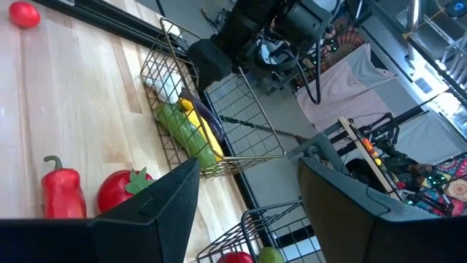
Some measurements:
If a tracker's offset is estimated x minus true x (rightward positive), and it put the estimate on the green cucumber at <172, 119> when the truth was the long red pepper at <62, 192>, is the offset positive or negative? -> positive
Suppose the tomato at <125, 182> and a cup placed at the exact middle of the image trade positions. Which way does the tomato at <125, 182> travel, left or right? -> right
Would a leftward swipe starting at the green cucumber, as seen by the camera, head toward the long red pepper at <62, 192>? -> yes
In a top-to-bottom list of what's in the photo, would the green cucumber be placed after the tomato at <125, 182>? -> no
Would a camera move just long enough to touch the green cucumber be too short to touch the long red pepper at <62, 192>? -> no
Once the picture is rotated 180 degrees, which would have the larger top-origin y pixel value, the long red pepper at <62, 192> or the green cucumber? -> the green cucumber
